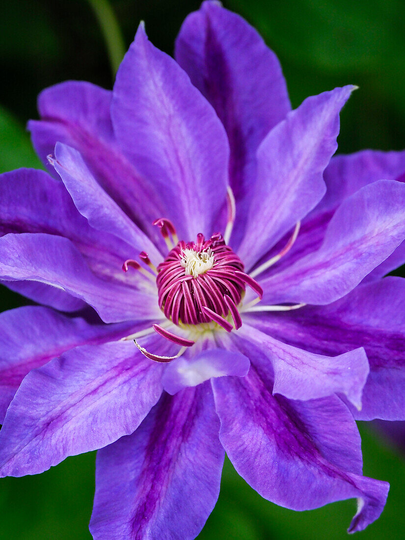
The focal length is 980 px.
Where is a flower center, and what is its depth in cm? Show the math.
Location: (202, 285)
Opposite edges: (124, 338), (299, 222)
Size in the image = √((299 - 124)² + (338 - 222)²) = 210 px
Real size ≈ 5.2 cm
Distance = focal length · real size / size in the image = 980 · 5.2 / 210 = 24.3 cm
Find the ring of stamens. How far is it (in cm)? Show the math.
Location: (199, 280)
Opposite edges: (165, 314), (230, 249)
Size in the image = √((230 - 165)² + (314 - 249)²) = 92 px
Real size ≈ 2.3 cm
Distance = focal length · real size / size in the image = 980 · 2.3 / 92 = 24.5 cm
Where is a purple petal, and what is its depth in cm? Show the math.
Location: (171, 137)
Opposite edges: (137, 32), (211, 232)
Size in the image = √((211 - 137)² + (232 - 32)²) = 213 px
Real size ≈ 5.5 cm
Distance = focal length · real size / size in the image = 980 · 5.5 / 213 = 25.3 cm
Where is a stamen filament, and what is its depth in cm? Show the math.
Location: (273, 308)
Opposite edges: (241, 310), (306, 304)
Size in the image = √((306 - 241)² + (310 - 304)²) = 65 px
Real size ≈ 1.6 cm
Distance = focal length · real size / size in the image = 980 · 1.6 / 65 = 24.1 cm
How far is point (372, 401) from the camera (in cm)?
22.5
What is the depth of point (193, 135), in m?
0.249
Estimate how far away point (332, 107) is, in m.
0.235
